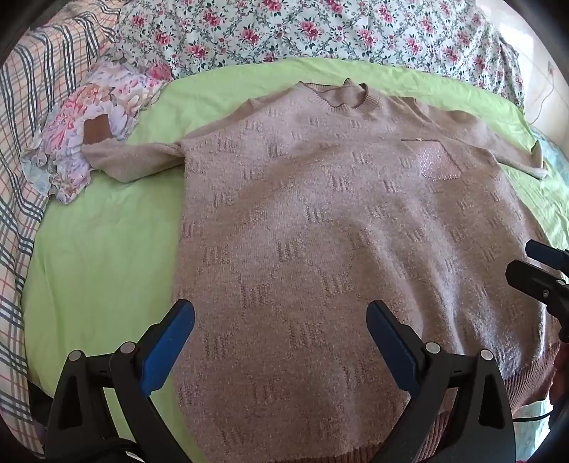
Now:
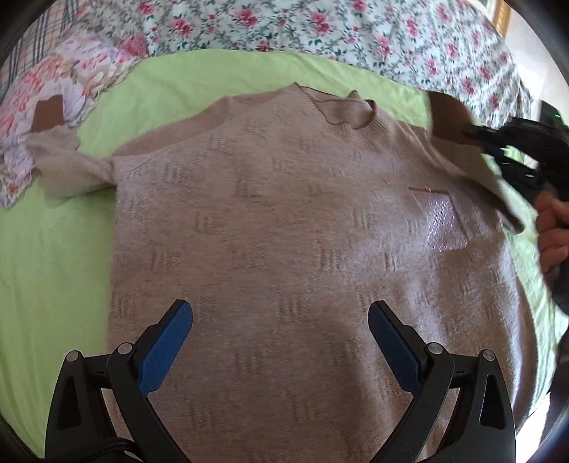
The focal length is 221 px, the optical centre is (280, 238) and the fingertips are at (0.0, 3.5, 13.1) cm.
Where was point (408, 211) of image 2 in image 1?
[400, 152]
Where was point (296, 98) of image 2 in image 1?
[303, 92]
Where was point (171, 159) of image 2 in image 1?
[221, 136]
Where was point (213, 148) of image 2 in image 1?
[249, 128]
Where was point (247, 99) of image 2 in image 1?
[266, 99]
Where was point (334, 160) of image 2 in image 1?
[338, 128]
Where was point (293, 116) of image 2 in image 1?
[303, 104]
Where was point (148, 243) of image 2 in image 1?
[211, 188]
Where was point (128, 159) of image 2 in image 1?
[190, 139]
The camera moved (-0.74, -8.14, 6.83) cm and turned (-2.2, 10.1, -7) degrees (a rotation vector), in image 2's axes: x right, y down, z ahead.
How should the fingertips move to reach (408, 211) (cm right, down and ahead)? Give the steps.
Same point in image 1: (400, 152)
Lens distortion: too large to triangulate
Depth ≈ 21.5 cm
Right of the camera ≈ 14.3 cm
Down from the camera ≈ -3.1 cm
Offset = (right, down, depth) − fingertips = (14.3, -3.1, 21.5) − (0.0, 3.5, 13.1) = (14.3, -6.6, 8.4) cm
Between the fingers? no
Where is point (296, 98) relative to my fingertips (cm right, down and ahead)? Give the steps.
Same point in image 1: (303, 92)
Lens distortion: too large to triangulate
Depth ≈ 26.5 cm
Right of the camera ≈ 2.2 cm
Down from the camera ≈ -19.7 cm
Offset = (right, down, depth) − fingertips = (2.2, -19.7, 26.5) − (0.0, 3.5, 13.1) = (2.2, -23.2, 13.4) cm
Between the fingers? no
